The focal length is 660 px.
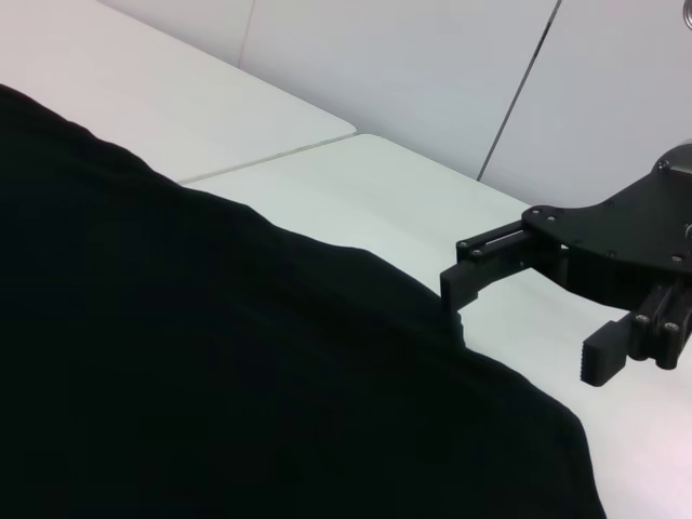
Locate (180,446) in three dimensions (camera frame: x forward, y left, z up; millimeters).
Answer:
(297, 71, -82)

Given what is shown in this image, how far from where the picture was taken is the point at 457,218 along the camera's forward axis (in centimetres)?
68.6

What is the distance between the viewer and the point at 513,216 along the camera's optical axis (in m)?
0.752

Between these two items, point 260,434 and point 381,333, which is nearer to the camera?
point 260,434

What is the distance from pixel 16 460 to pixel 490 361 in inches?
11.02

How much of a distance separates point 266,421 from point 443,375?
125 millimetres

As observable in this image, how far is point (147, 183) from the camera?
49.8cm

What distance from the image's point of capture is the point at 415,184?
73.9cm

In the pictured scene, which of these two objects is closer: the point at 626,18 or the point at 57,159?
the point at 57,159

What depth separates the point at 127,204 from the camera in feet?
1.524

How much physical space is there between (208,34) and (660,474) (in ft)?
2.586

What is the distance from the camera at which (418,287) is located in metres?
0.489

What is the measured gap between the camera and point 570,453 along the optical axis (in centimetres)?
38.4

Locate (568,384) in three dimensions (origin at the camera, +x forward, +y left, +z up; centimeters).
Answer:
(46.4, -16.0, -8.5)

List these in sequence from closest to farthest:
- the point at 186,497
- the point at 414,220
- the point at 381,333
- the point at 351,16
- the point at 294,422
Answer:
the point at 186,497 < the point at 294,422 < the point at 381,333 < the point at 414,220 < the point at 351,16

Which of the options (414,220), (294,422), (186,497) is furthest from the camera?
(414,220)

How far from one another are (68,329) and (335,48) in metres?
0.631

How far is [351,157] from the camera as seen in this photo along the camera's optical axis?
749mm

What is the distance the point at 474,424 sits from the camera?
0.374m

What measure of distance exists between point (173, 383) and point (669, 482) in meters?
0.298

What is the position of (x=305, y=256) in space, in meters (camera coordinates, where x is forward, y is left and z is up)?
(0.485, 0.025, 0.005)

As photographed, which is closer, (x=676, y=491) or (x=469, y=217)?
(x=676, y=491)

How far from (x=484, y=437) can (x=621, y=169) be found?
1.718 ft
